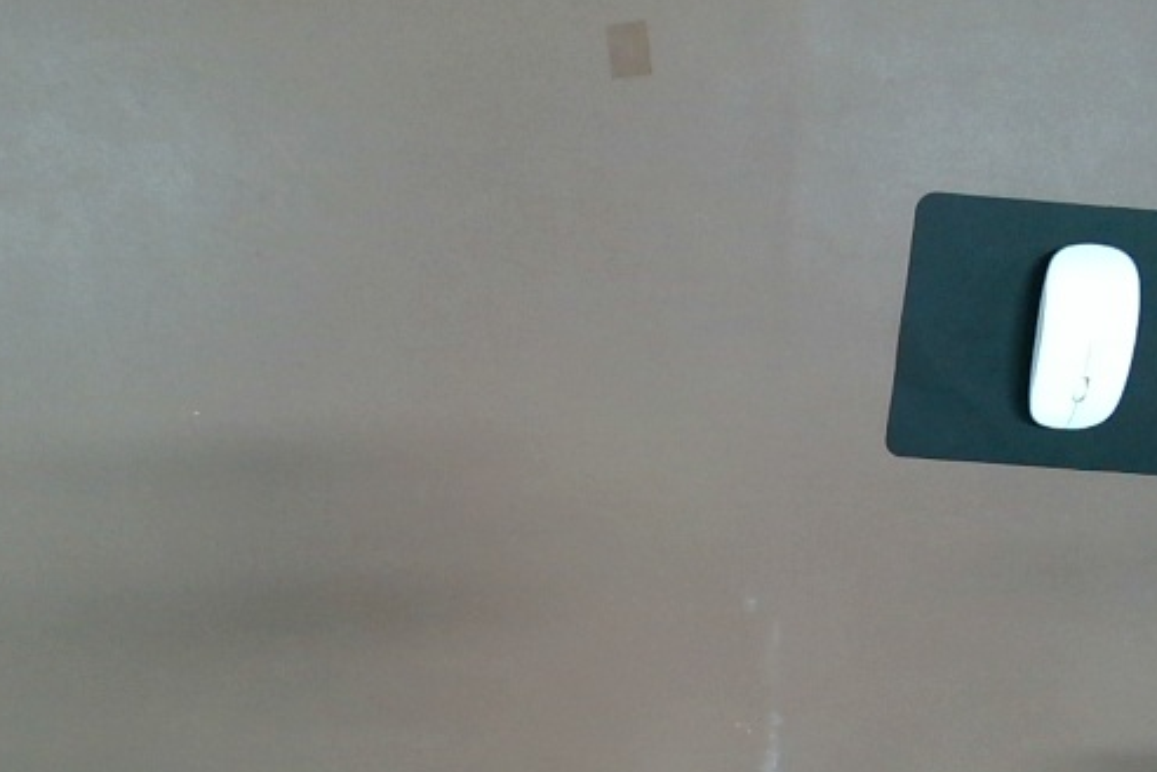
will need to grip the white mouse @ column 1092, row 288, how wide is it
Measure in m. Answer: Best guess: 0.058m.
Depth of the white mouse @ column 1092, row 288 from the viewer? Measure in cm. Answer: Around 54.0cm.
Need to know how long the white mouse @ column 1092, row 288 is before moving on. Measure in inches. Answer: Estimated 4.4in.
